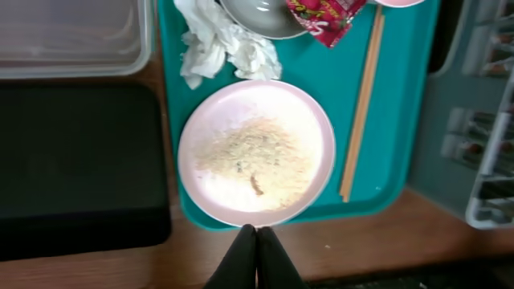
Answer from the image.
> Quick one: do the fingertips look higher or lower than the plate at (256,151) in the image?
Lower.
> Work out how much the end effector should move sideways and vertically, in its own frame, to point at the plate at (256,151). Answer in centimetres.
Left: 0.1cm, then down: 7.3cm.
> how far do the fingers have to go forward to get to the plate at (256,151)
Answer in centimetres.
~20.9cm.
